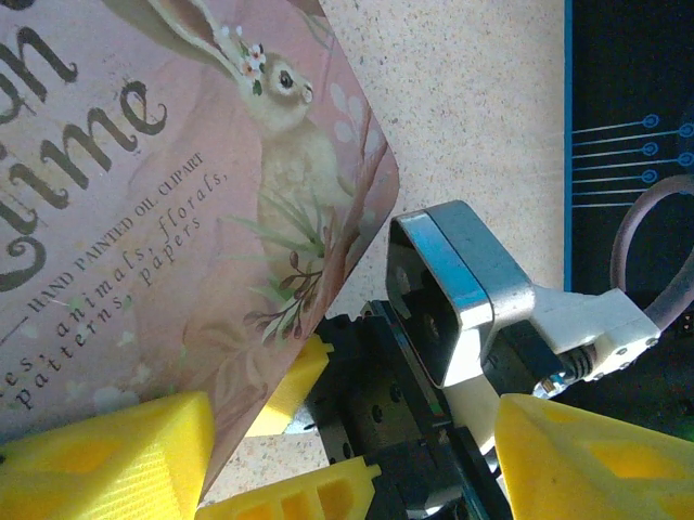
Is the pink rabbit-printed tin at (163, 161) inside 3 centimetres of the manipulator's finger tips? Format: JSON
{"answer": false}
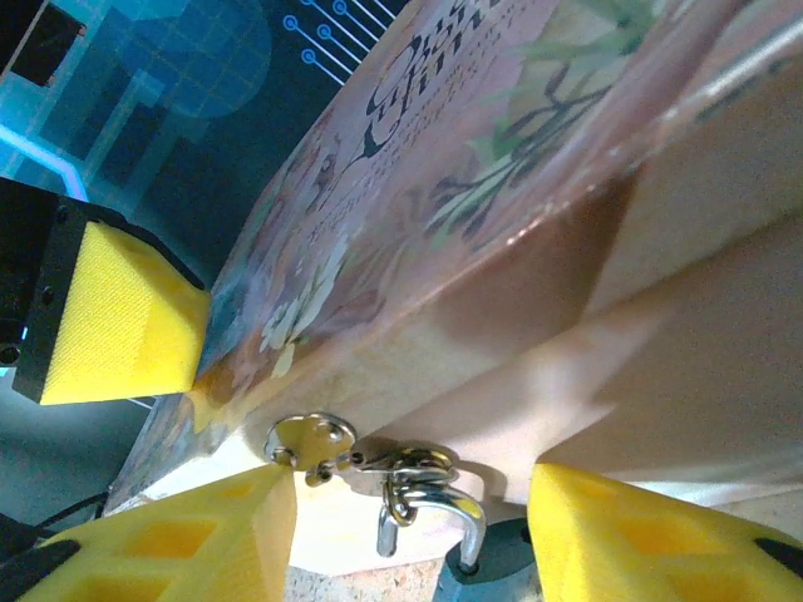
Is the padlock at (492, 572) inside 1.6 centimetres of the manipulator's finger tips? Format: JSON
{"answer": false}
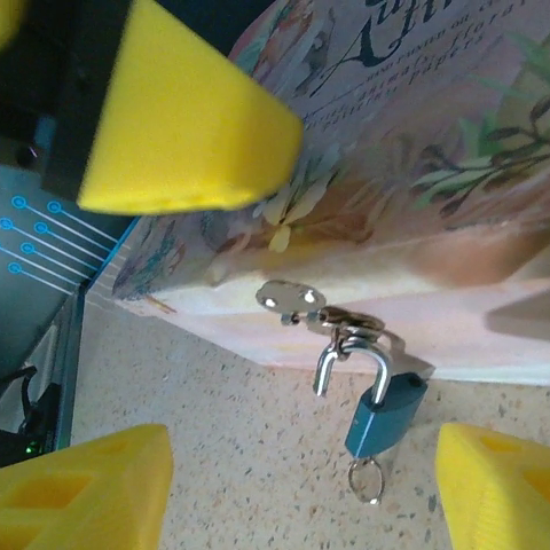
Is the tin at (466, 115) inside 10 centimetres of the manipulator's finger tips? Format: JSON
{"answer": true}
